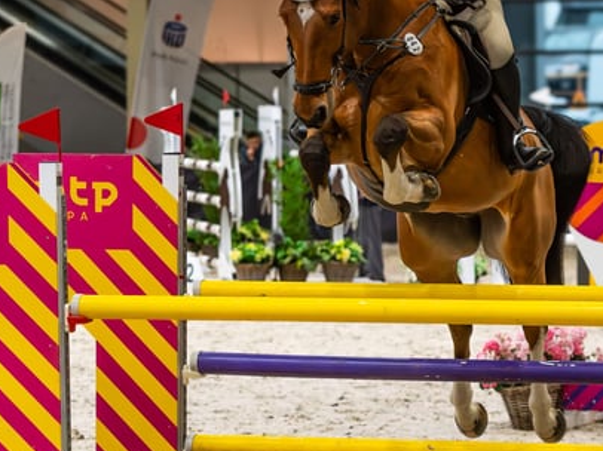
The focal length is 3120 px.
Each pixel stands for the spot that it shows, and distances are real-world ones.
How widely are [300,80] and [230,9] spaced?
127ft

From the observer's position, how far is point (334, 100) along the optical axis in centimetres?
811

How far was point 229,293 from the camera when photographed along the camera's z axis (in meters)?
7.56

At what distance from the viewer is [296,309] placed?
673 cm

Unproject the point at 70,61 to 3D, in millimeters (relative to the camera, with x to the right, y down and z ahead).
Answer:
(-2995, -2129, 40492)

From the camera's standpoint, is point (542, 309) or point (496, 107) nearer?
point (542, 309)

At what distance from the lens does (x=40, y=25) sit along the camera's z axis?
40.3 m

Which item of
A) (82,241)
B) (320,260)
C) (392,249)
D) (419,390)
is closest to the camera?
(82,241)

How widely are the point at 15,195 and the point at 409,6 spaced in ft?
6.00

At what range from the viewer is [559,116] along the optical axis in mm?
10145

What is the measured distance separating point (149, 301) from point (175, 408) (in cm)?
137

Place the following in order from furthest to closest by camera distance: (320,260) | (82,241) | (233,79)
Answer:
(233,79)
(320,260)
(82,241)

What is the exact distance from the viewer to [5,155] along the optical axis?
27.4m

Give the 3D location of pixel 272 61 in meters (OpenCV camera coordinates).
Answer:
(-0.43, -2.44, 46.34)

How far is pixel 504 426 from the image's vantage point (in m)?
14.7

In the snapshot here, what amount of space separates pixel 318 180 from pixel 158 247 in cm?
45

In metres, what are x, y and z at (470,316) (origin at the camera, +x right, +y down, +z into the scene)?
(0.35, 0.19, 6.54)

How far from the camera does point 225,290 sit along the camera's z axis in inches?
298

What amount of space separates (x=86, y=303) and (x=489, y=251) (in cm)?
298

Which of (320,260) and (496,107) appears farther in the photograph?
(320,260)

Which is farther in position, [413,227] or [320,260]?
[320,260]

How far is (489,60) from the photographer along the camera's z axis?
917cm

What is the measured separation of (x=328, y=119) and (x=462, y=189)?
3.09 feet
